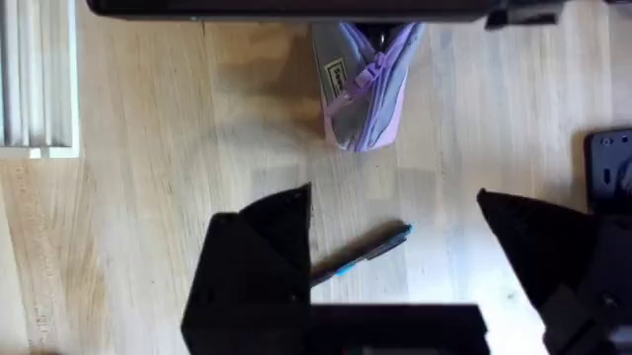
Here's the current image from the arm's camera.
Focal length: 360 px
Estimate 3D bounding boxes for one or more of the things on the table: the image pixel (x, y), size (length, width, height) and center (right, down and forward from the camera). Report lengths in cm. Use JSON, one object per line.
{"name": "gray purple pencil case", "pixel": [362, 78], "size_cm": [11.7, 8.1, 10.1], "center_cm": [4.4, -8.4, 32.4]}

